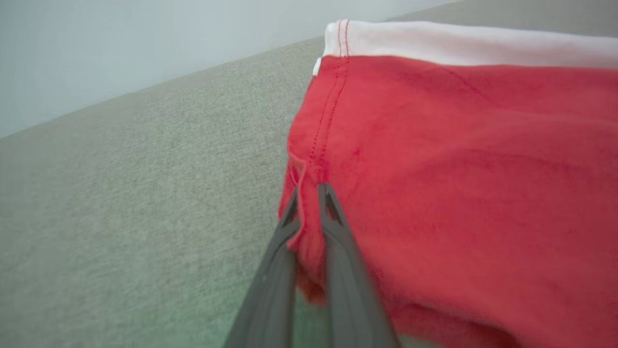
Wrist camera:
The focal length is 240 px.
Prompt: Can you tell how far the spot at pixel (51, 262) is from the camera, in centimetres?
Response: 10.1 centimetres

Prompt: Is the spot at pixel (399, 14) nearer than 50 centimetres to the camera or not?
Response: Yes

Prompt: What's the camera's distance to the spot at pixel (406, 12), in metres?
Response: 0.245 metres

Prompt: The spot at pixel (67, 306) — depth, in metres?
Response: 0.090 metres

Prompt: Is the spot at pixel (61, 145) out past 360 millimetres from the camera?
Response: No

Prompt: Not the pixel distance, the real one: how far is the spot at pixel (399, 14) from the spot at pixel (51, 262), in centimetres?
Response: 34.2 centimetres

